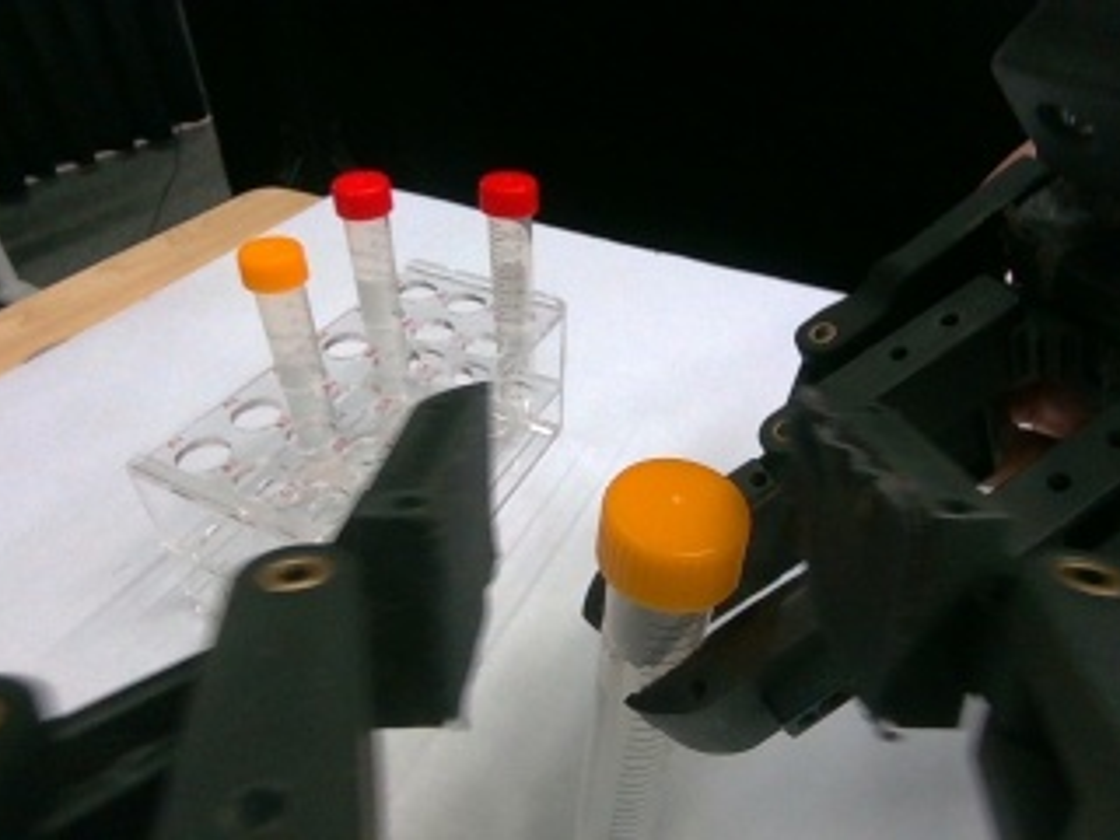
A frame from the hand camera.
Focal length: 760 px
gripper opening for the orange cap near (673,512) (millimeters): 20
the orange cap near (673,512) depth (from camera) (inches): 4
